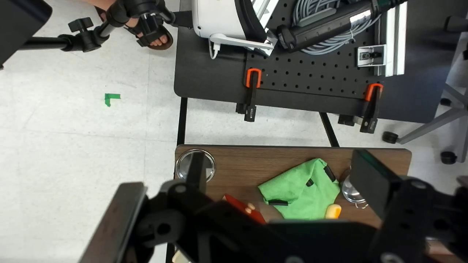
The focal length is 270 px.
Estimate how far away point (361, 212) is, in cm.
76.6
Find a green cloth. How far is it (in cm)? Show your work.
Pixel: (303, 192)
Edges: (276, 209), (335, 178)
Size in pixels = sqrt((335 - 276)**2 + (209 - 178)**2) = 67 px
Physical size ~ 17.6 cm
Distance = focal length * physical size / size in pixels = 270 * 17.6 / 67 = 70.9 cm
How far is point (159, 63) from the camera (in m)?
1.304
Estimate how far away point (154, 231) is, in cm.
11.0
